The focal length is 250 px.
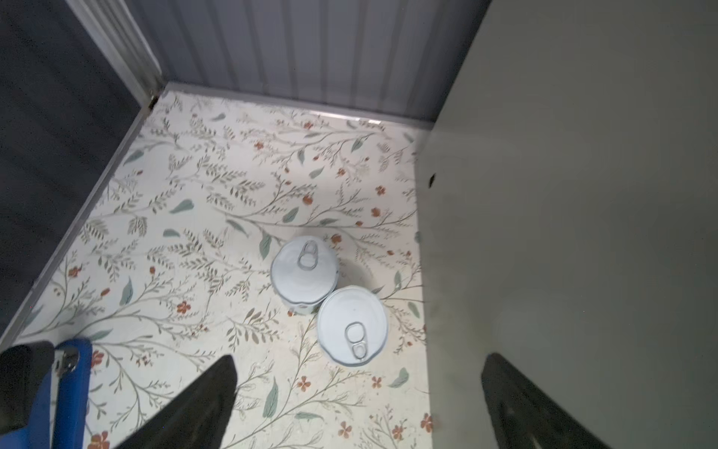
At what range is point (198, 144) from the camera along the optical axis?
1.329ft

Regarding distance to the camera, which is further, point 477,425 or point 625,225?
point 477,425

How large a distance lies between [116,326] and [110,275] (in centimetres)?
6.2

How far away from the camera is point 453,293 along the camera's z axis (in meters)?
0.263

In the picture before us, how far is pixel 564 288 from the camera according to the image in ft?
0.451

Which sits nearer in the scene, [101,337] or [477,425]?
[477,425]

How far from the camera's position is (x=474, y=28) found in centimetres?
38.4

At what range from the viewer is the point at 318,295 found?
10.64 inches

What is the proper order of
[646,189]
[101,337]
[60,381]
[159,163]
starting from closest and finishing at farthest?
[646,189] < [60,381] < [101,337] < [159,163]

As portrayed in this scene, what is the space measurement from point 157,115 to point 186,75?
0.354 ft

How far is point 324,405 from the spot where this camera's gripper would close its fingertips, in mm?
231

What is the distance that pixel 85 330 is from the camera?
0.919 feet

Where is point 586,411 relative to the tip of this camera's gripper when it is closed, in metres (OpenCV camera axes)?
(0.110, 0.034, 0.027)

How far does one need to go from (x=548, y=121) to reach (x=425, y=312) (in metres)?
0.243

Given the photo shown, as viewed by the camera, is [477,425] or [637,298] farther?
[477,425]

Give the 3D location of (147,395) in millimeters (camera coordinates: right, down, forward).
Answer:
(-222, 167, 263)

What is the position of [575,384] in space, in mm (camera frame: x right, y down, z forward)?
(110, 76, 127)

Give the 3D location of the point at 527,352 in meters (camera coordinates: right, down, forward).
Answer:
(0.107, 0.076, 0.161)

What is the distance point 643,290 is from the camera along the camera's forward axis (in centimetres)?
10.2

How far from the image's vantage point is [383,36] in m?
0.399

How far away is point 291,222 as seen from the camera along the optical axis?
36.7cm

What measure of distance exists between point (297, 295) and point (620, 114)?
266 millimetres

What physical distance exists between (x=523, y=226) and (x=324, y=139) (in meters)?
0.351

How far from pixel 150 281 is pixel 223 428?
30.9 centimetres

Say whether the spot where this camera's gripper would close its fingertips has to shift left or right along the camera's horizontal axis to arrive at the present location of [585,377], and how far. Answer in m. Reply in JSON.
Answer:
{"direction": "right", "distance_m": 0.111}

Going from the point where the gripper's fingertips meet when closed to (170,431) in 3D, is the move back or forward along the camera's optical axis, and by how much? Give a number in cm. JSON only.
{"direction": "back", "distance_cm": 3.2}

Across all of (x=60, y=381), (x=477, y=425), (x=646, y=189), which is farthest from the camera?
(x=60, y=381)
